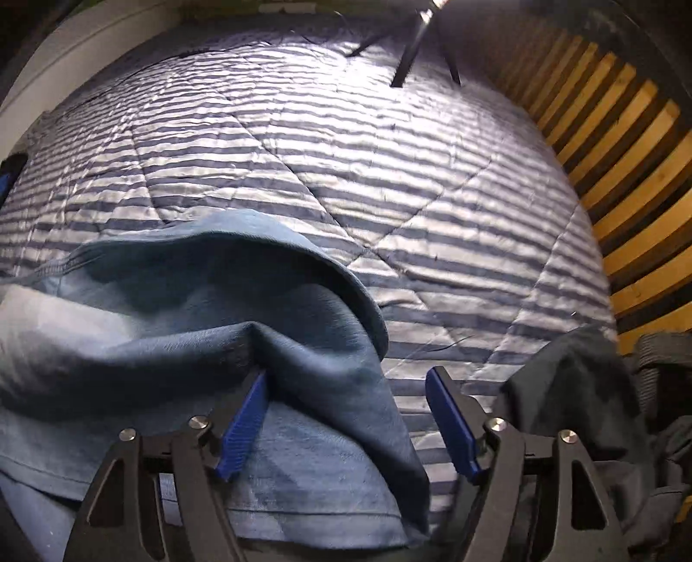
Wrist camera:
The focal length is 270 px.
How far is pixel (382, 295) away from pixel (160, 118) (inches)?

15.4 in or so.

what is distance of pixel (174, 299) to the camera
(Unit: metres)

Somewhere near 0.139 m.

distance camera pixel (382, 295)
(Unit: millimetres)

Around 190 mm.

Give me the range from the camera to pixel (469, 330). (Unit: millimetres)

About 189 mm.

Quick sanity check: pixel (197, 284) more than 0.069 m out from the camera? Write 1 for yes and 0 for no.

1

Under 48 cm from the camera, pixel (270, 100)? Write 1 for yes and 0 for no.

1

